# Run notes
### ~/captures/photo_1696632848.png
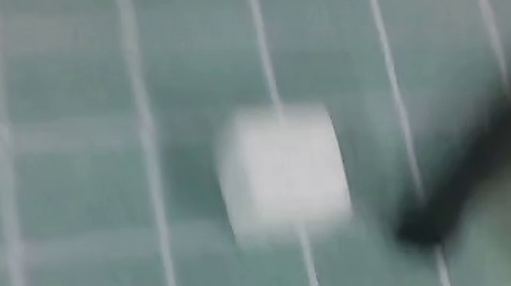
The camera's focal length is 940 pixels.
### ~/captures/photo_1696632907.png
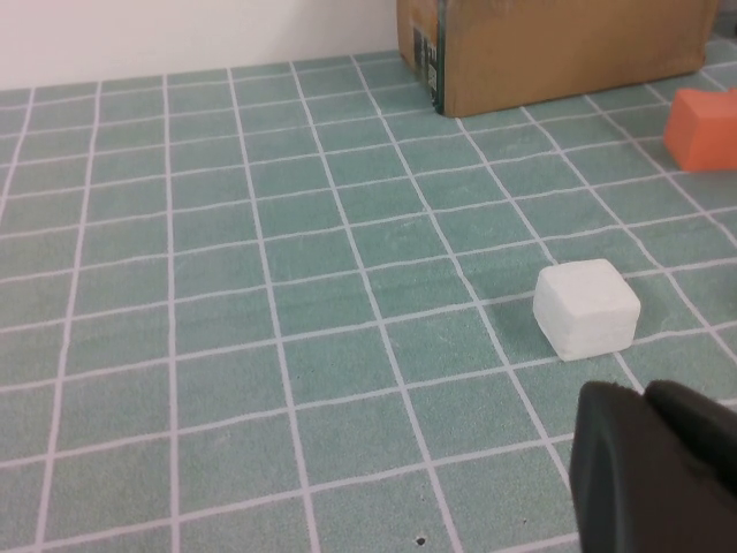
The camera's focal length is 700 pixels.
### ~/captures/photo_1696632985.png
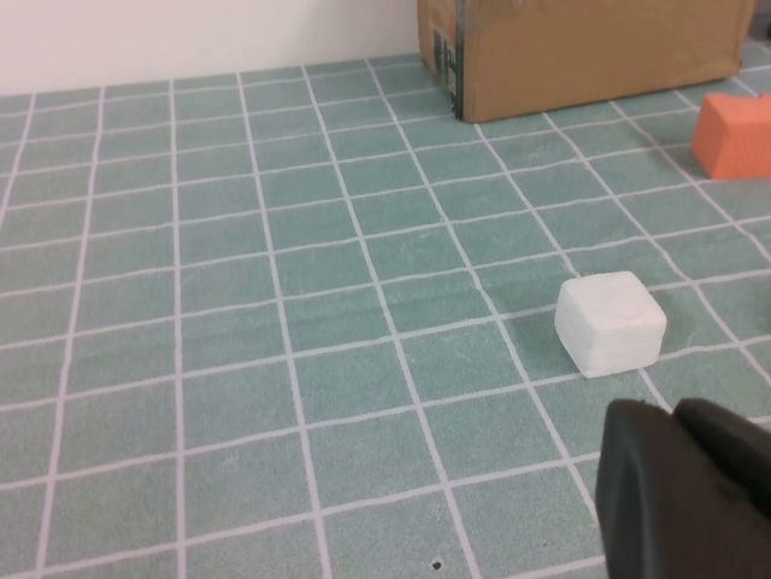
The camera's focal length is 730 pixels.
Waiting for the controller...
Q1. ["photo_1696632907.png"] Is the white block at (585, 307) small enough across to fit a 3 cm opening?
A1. no

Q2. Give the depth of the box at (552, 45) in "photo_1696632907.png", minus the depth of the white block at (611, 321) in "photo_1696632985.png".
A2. 16.0 cm

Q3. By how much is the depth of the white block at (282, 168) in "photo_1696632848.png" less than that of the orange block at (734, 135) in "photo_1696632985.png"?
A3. 10.0 cm

